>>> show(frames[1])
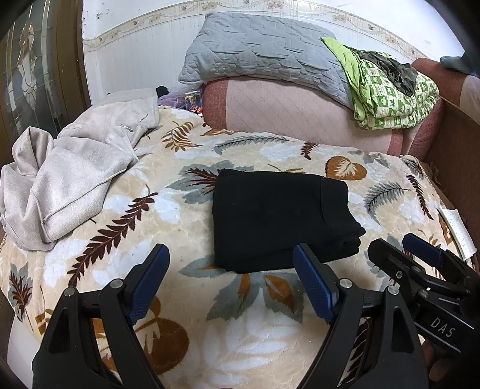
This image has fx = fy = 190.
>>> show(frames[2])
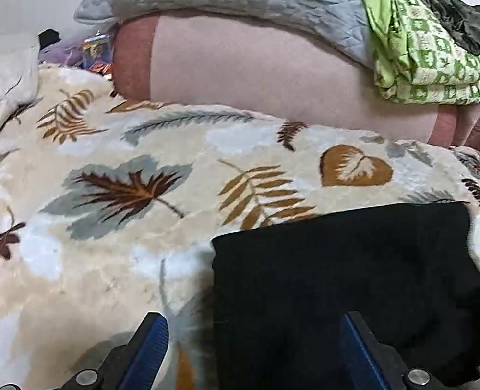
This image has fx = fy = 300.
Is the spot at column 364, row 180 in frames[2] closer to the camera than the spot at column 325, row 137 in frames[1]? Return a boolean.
true
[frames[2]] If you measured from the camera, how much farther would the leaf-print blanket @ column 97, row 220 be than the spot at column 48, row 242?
4.2 cm
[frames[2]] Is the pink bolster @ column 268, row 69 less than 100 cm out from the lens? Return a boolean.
true
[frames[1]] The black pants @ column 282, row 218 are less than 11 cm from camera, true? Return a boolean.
false
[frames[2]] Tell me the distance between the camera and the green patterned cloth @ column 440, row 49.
43.8 cm
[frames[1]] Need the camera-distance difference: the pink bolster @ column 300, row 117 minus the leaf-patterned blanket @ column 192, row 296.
34.1 cm
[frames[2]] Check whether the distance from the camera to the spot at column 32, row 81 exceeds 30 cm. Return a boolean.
true
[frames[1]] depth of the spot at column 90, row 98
79.9 cm
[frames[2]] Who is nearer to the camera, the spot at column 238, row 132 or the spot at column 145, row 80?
the spot at column 238, row 132
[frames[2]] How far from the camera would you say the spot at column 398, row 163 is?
48.1 cm
